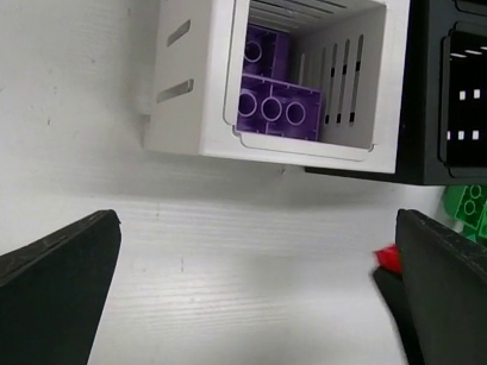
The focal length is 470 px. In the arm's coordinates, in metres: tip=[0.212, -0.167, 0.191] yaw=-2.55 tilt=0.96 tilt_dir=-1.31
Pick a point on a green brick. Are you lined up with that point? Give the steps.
Green brick: at (463, 203)
Spot straight below the gripper: (149, 191)
Error right in the picture ≈ 0.271 m
Error up in the picture ≈ -0.018 m
Picture right, in the arm's axes = (cos(yaw), sin(yaw)) = (cos(-2.55), sin(-2.55)) = (-0.830, -0.558)
Picture up, in the arm's axes = (-sin(yaw), cos(yaw)) = (0.558, -0.830)
Move = error right × picture right + error up × picture up = 0.271 × (-0.830, -0.558) + (-0.018) × (0.558, -0.830) = (-0.235, -0.136) m
Goal = tip + move = (0.212, -0.167) + (-0.235, -0.136) = (-0.023, -0.303) m
Length of the move = √((-0.235)² + (-0.136)²) = 0.272 m
Lined up (within 0.02 m)? 0.272 ≥ 0.02, so no
